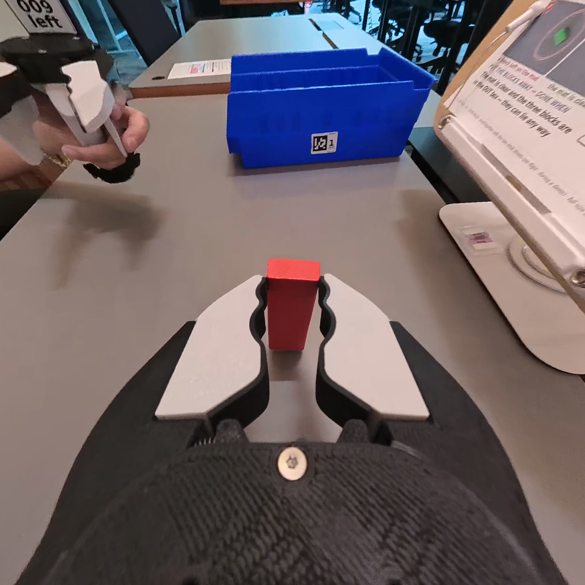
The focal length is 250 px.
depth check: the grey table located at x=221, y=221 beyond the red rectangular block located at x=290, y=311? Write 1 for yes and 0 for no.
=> 1
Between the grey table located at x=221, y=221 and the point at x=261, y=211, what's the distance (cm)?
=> 5.5 cm
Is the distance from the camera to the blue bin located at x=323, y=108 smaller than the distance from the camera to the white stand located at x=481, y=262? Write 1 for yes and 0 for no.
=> 0
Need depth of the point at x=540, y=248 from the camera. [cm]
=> 14.5 cm
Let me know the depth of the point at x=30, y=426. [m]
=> 0.183 m
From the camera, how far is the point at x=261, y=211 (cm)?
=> 33.5 cm
